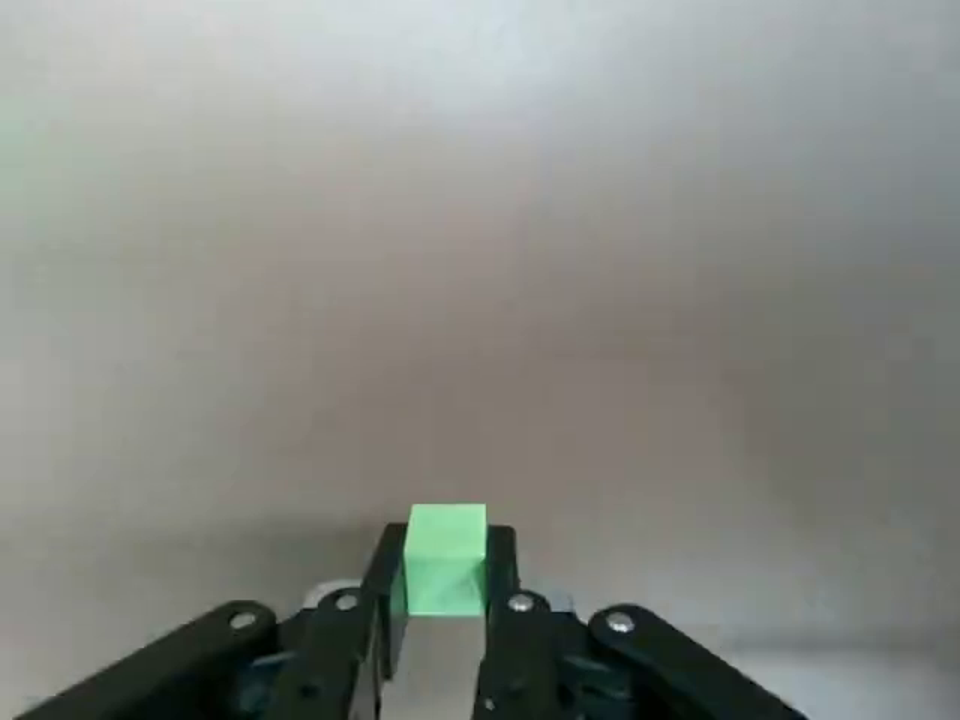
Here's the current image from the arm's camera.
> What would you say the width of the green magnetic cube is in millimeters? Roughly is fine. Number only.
18
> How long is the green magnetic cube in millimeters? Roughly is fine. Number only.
26
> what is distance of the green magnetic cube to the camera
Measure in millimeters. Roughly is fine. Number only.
133
